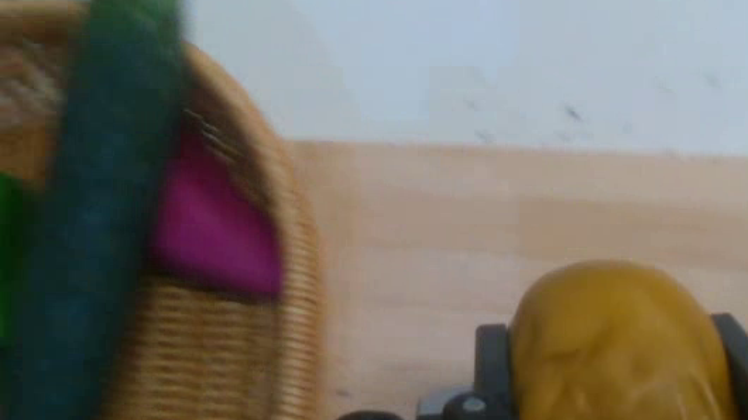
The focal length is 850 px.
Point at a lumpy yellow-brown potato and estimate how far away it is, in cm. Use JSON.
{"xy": [618, 364], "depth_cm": 15.1}
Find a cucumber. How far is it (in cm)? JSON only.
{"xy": [74, 307], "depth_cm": 29.7}
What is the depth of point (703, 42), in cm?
37.0
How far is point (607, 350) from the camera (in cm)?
15.3
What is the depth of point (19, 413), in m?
0.30
